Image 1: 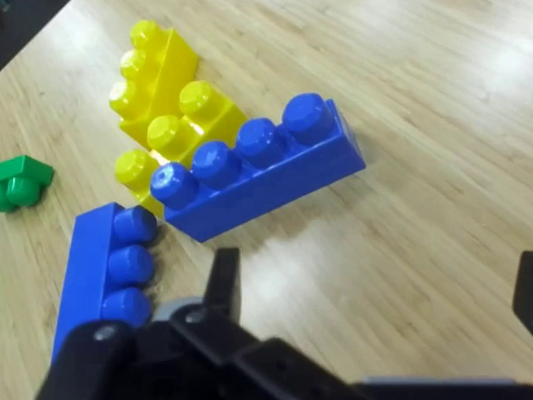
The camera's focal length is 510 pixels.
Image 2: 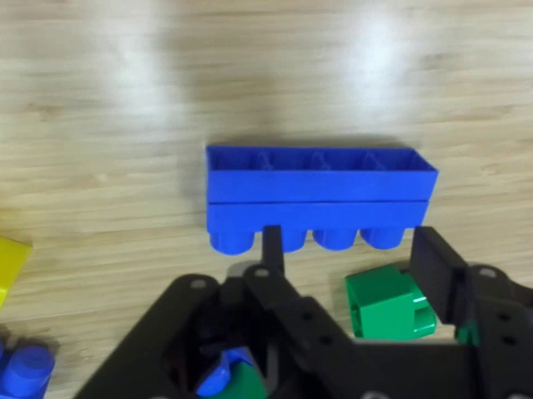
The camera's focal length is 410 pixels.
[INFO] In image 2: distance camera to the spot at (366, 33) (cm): 21
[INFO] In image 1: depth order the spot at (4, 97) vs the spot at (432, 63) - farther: spot at (4, 97)
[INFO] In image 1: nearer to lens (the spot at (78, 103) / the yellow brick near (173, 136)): yellow brick near (173, 136)
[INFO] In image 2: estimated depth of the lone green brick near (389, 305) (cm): 29
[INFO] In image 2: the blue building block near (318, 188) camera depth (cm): 21
